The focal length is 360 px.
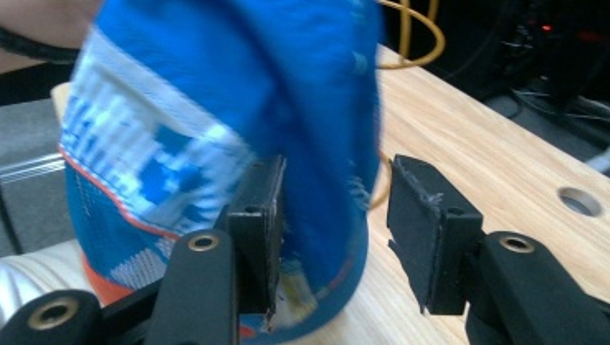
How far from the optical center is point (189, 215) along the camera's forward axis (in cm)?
12.1

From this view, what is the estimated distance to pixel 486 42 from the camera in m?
1.468

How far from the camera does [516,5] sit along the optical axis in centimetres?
137.8

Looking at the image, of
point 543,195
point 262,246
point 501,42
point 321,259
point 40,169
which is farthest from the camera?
point 501,42

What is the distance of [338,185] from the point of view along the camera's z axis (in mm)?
120

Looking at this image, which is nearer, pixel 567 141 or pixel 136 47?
pixel 136 47

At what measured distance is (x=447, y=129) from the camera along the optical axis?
0.543 meters

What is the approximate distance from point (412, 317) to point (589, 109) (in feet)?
6.593

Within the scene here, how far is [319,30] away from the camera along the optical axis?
3.95 inches

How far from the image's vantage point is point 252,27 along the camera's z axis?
10.1 centimetres

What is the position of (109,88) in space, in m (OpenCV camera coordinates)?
(-0.065, -0.028, 0.118)

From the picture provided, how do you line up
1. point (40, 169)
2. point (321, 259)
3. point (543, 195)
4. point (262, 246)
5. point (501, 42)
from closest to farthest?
1. point (262, 246)
2. point (321, 259)
3. point (543, 195)
4. point (40, 169)
5. point (501, 42)

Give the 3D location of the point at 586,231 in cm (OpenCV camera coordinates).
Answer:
(32.3, 6.8, 41.3)

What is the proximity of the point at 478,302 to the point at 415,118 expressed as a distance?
0.521 meters

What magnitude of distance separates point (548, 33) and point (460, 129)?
163.2 cm

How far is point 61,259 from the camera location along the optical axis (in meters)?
0.363

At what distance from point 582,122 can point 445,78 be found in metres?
0.728

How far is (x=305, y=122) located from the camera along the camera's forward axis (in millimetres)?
110

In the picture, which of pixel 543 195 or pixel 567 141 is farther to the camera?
pixel 567 141

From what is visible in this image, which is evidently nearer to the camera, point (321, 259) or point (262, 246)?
point (262, 246)

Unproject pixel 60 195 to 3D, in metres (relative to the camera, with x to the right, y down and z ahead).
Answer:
(-0.802, 0.076, 1.164)

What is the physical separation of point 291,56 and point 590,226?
1.557ft
